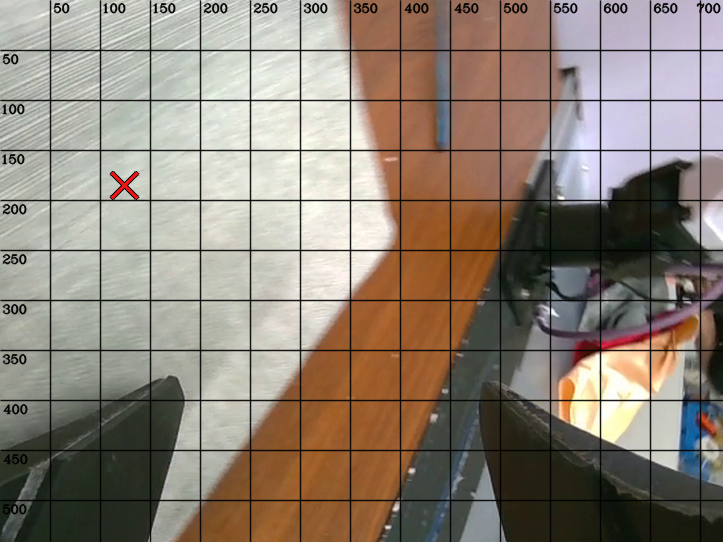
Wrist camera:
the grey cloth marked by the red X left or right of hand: left
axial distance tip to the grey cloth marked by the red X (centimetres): 4.5
